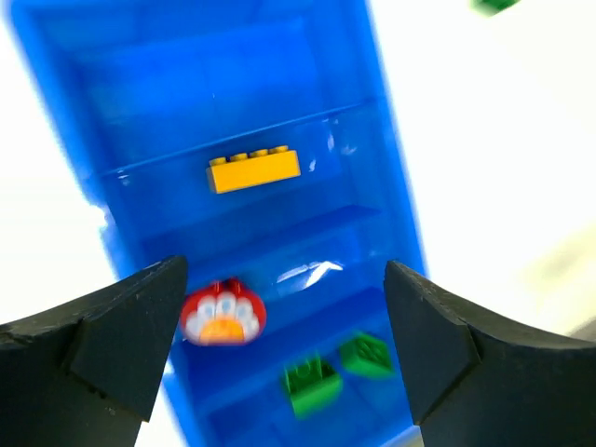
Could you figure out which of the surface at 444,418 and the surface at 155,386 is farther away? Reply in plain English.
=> In terms of distance to the camera, between the surface at 444,418 and the surface at 155,386 the larger belongs to the surface at 155,386.
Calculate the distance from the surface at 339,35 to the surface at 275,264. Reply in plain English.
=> Measured point to point, the surface at 339,35 and the surface at 275,264 are 18.4 cm apart.
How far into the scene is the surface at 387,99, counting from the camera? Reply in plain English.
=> Relative to the camera, the surface at 387,99 sits at a depth of 24.5 cm.
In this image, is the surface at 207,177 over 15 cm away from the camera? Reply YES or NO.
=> YES
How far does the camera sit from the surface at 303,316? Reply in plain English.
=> From where the picture was taken, the surface at 303,316 is about 32.7 cm away.
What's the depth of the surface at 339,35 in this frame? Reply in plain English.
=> Along the camera's viewing axis, the surface at 339,35 is 26.1 cm out.
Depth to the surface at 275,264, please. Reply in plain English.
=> The distance between the lens and the surface at 275,264 is 31.2 cm.
